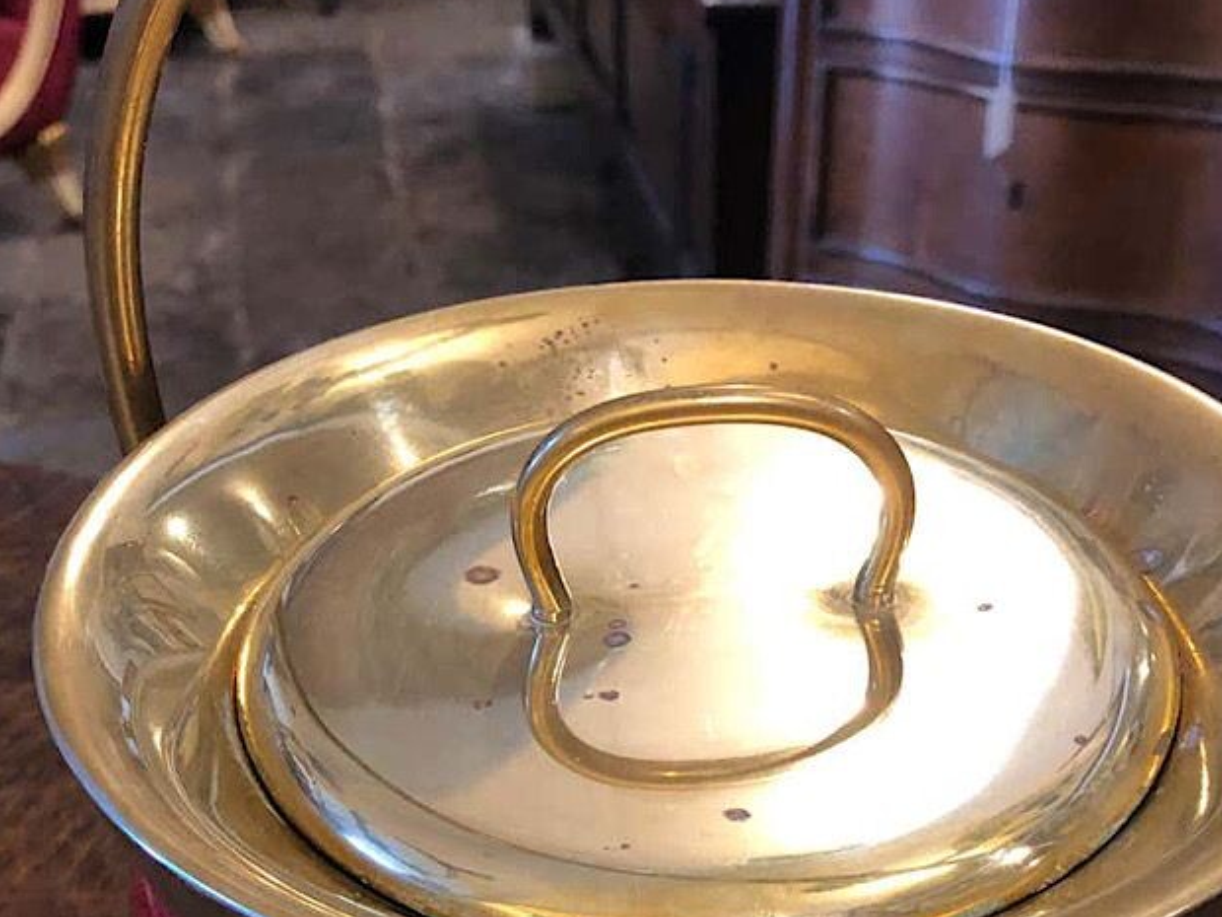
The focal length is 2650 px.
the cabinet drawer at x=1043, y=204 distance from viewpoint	2.32 meters.
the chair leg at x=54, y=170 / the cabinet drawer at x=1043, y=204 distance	1.66 meters.
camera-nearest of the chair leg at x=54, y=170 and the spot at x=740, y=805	The spot at x=740, y=805.
